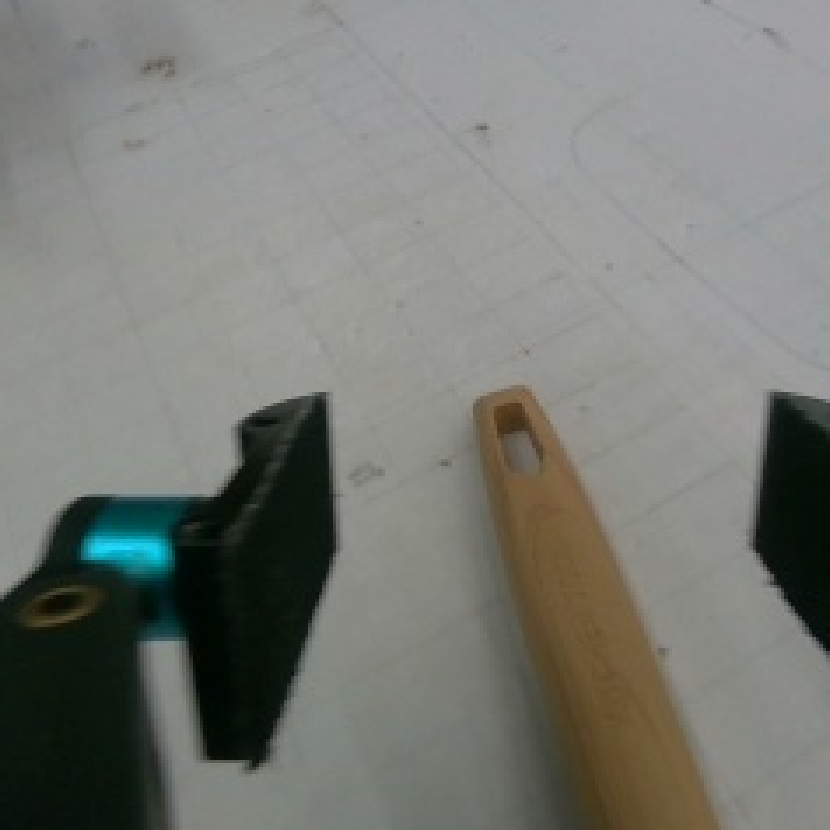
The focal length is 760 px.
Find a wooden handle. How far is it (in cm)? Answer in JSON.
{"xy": [642, 789], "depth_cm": 12.7}
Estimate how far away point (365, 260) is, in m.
0.246
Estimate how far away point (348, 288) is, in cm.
23.8
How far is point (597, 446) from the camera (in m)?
0.191
